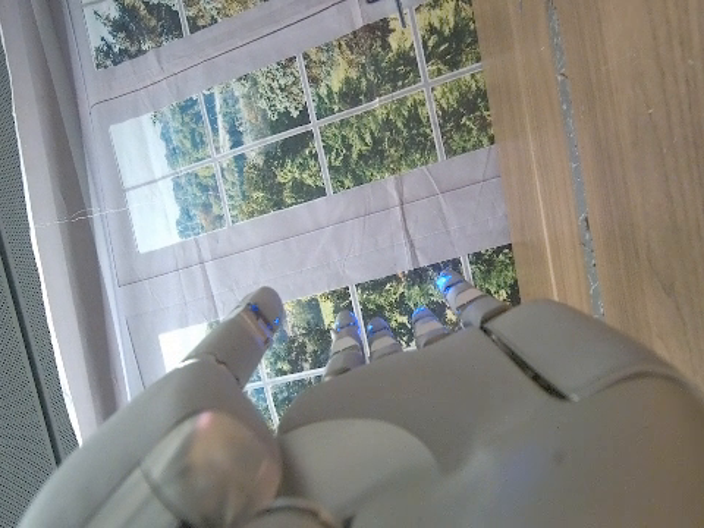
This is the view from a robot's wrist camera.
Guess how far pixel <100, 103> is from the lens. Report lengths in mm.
676mm
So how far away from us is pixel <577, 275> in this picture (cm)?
28.5cm
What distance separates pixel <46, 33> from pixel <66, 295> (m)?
0.467m
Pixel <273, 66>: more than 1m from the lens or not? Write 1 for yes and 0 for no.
0
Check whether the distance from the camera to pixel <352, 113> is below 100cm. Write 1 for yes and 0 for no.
1
